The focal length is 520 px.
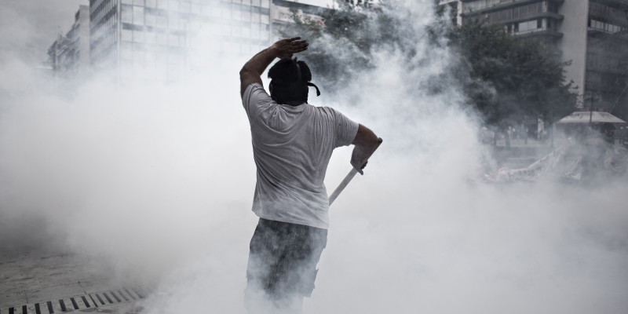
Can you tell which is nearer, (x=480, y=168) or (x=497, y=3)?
(x=480, y=168)

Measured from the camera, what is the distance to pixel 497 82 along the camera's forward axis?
18.8 m

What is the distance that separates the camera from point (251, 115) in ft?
6.81

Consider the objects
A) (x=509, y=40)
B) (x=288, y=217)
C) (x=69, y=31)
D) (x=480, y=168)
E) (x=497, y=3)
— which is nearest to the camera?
(x=288, y=217)

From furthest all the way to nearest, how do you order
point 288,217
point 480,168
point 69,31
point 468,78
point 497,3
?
point 497,3 → point 468,78 → point 480,168 → point 69,31 → point 288,217

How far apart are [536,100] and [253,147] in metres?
21.3

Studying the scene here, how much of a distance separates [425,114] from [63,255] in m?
5.30

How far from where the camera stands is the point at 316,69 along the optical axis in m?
9.91

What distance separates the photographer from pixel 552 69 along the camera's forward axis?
21672 mm

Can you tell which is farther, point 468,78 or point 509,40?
point 509,40

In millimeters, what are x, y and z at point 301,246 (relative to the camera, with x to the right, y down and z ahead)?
(-49, 362, 2107)

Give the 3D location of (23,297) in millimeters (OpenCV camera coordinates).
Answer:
(-1941, 935, 3461)

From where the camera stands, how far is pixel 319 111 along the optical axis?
2.10 meters

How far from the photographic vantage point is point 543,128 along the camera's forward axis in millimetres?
27266

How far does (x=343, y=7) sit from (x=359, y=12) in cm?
91

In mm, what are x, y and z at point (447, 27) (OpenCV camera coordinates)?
(3657, -3550, 14172)

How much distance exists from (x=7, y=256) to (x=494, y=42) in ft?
59.6

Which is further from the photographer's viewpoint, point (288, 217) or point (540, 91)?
point (540, 91)

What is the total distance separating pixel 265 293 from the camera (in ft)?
7.14

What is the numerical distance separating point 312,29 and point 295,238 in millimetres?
12915

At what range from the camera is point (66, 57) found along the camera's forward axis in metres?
6.39

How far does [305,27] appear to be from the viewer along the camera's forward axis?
14758 mm

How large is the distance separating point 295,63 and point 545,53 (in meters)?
22.7
